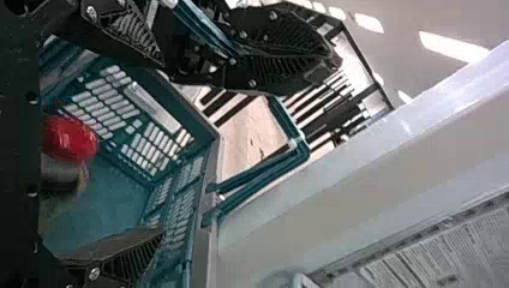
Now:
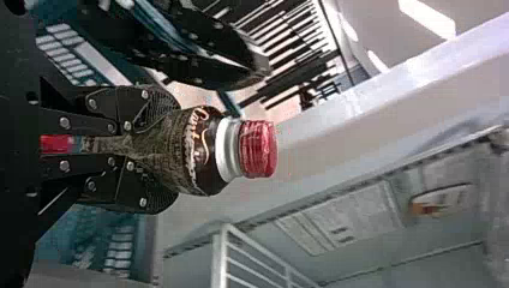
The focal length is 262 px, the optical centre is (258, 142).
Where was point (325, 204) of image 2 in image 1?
[430, 240]
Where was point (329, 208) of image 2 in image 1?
[435, 245]
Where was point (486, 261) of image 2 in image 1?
out of view
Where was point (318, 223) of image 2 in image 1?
[417, 270]
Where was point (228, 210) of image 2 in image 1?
[298, 255]
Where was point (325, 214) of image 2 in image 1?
[429, 254]
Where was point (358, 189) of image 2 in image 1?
[478, 213]
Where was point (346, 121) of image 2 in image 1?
[456, 116]
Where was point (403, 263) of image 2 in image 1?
out of view
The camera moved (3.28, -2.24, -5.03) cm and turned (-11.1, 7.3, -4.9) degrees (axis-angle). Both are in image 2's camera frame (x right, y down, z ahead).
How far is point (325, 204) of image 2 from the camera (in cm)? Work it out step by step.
Match in image 1: (430, 240)
Lens distortion: small
With the camera's turn undone = (430, 240) rotated by (11.1, -7.3, 4.9) degrees = (373, 192)
Parallax in x = 373 - 325 = 48 px
Pixels from centre = 373 - 258 = 115 px
Depth = (focal length · move right - pixels from centre · move ahead) / parallax = (262 · 3.28 - 115 · (-5.03)) / 48 = (859.36 - (-578.45)) / 48 = 1437.81 / 48 = 30.0 cm
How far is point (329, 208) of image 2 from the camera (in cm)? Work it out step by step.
Match in image 1: (435, 245)
Lens distortion: small
With the camera's turn undone = (435, 245) rotated by (11.1, -7.3, 4.9) degrees = (376, 196)
Parallax in x = 376 - 329 = 47 px
Pixels from centre = 376 - 258 = 118 px
Depth = (focal length · move right - pixels from centre · move ahead) / parallax = (262 · 3.28 - 118 · (-5.03)) / 47 = (859.36 - (-593.54)) / 47 = 1452.9 / 47 = 30.9 cm
